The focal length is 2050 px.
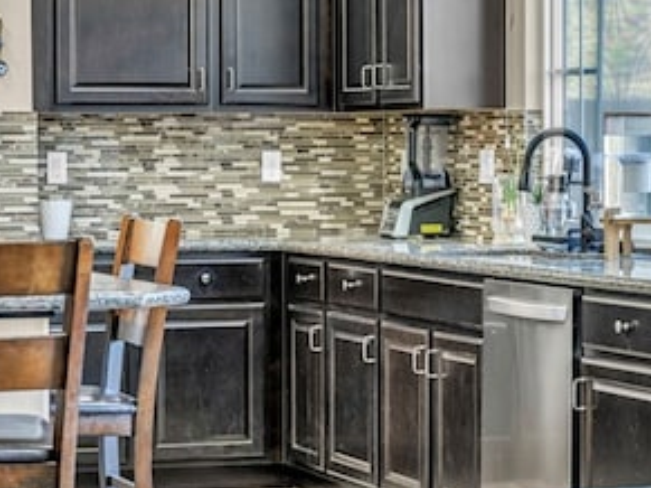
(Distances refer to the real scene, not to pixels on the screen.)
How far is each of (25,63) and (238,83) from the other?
80 cm

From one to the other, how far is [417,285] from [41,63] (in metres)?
1.94

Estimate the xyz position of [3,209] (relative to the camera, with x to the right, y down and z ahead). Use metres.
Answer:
(-1.17, -0.13, 7.59)

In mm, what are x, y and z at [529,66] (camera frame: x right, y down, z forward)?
(715, -625, 7164)

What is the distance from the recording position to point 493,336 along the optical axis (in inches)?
230

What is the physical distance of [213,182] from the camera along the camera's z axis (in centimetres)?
807

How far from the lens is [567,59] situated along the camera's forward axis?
701cm

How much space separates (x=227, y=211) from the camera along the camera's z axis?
8072 millimetres

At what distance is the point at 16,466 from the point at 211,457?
314 cm

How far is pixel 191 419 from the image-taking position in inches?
291

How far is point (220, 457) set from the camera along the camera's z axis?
24.4 feet

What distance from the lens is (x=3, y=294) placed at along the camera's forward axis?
13.6 feet

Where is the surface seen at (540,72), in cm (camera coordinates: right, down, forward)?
(75, -60, 713)

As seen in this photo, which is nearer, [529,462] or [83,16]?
[529,462]

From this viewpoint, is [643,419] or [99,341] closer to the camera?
[643,419]

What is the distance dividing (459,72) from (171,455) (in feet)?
5.58

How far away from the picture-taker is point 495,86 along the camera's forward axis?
7.28 metres

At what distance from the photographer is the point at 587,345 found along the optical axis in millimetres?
5312

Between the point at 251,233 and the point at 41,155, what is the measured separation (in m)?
0.86

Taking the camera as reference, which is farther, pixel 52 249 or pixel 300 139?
pixel 300 139

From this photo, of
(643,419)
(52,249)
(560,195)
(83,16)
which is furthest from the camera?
(83,16)

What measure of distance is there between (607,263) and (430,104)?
1.69 metres

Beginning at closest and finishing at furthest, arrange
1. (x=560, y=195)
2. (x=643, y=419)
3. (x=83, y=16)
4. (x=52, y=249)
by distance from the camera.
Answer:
(x=52, y=249)
(x=643, y=419)
(x=560, y=195)
(x=83, y=16)
